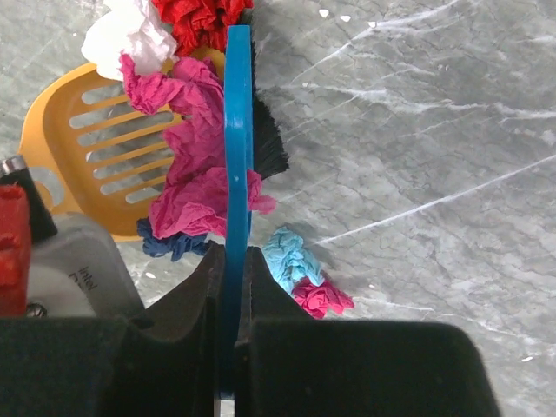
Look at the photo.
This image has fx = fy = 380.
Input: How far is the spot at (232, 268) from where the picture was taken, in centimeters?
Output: 11.4 cm
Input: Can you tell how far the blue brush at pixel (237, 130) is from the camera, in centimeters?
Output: 11.0 cm
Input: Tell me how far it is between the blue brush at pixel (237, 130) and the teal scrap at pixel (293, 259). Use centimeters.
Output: 14.7 cm
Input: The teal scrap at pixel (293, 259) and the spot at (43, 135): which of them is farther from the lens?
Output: The teal scrap at pixel (293, 259)
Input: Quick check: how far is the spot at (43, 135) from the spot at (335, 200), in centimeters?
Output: 16.7 cm
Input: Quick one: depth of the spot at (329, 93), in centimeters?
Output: 20.6 cm
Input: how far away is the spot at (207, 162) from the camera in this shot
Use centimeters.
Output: 18.0 cm
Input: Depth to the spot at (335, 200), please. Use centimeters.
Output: 24.0 cm
